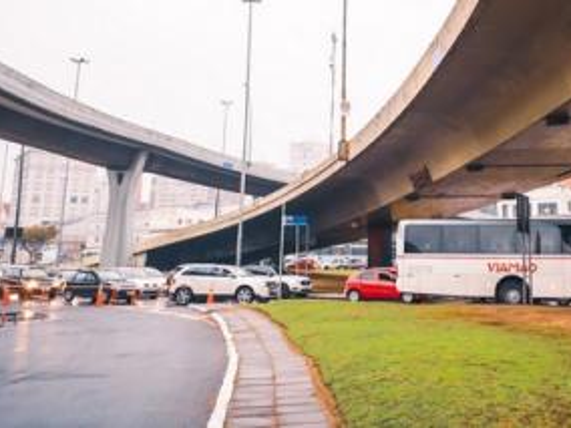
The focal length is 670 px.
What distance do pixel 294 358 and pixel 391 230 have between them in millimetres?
32317

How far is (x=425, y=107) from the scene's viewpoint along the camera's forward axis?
18998 millimetres

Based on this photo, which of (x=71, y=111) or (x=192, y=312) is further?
(x=71, y=111)

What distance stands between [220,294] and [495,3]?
65.7 ft

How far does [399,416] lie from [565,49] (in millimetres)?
9800

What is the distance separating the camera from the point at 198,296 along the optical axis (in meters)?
30.5

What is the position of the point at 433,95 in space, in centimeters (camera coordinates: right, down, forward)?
(396, -320, 1772)

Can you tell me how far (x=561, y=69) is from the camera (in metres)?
13.6

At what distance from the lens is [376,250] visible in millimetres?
43292

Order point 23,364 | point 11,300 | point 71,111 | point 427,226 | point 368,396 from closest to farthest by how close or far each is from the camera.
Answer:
point 368,396 → point 23,364 → point 427,226 → point 11,300 → point 71,111

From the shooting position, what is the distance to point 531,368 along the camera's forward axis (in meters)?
7.74

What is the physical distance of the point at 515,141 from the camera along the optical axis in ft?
60.3

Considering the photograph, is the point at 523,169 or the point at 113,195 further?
the point at 113,195

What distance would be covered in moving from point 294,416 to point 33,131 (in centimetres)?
3858

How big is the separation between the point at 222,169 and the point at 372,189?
96.9ft

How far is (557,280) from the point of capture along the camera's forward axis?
20.8 metres

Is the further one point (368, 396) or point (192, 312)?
point (192, 312)

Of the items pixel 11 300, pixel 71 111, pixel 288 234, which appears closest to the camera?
pixel 11 300

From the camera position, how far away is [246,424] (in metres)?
6.82

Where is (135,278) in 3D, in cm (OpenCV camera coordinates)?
(-620, 280, 3173)

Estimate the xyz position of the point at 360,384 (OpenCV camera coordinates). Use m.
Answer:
(0.87, 1.93, 7.63)

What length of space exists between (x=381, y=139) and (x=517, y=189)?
8.98 m

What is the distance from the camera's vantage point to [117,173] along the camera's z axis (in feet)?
172
